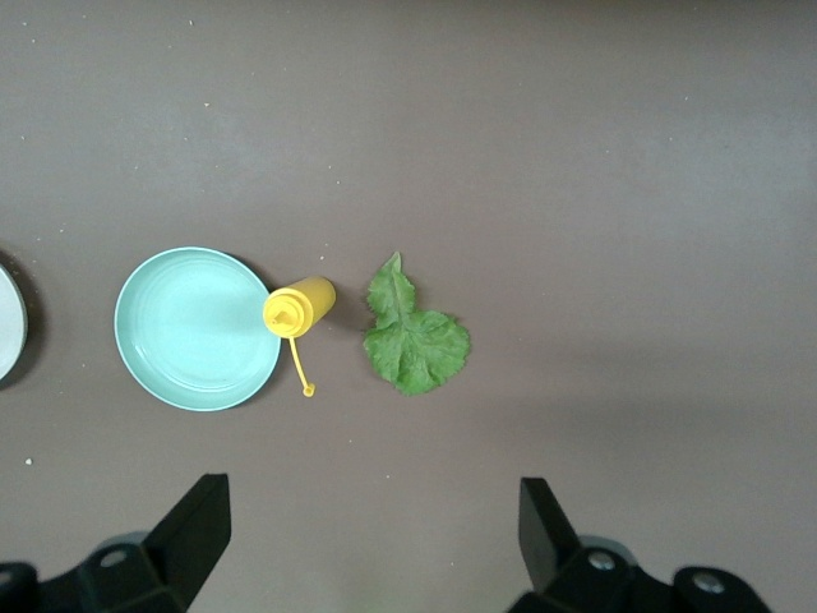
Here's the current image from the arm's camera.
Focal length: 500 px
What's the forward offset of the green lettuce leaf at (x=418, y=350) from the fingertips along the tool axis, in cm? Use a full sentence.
The fingertips would draw even with the green lettuce leaf at (x=418, y=350) after a forward move of 43.2 cm.
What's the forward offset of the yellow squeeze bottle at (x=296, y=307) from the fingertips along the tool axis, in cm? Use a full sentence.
The fingertips would draw even with the yellow squeeze bottle at (x=296, y=307) after a forward move of 29.0 cm.
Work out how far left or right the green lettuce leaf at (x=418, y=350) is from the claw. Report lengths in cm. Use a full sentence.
The left-right offset of the green lettuce leaf at (x=418, y=350) with respect to the end effector is 2.2 cm to the right.
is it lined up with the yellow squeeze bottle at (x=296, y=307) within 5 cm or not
No.
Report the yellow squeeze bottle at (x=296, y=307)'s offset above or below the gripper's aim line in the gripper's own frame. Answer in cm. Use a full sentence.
For the arm to point straight at the yellow squeeze bottle at (x=296, y=307), its up/down shift in gripper coordinates is 2.8 cm up.
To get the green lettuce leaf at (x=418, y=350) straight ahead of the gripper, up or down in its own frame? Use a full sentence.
In gripper coordinates, pointing straight at the green lettuce leaf at (x=418, y=350) requires the gripper to move down.
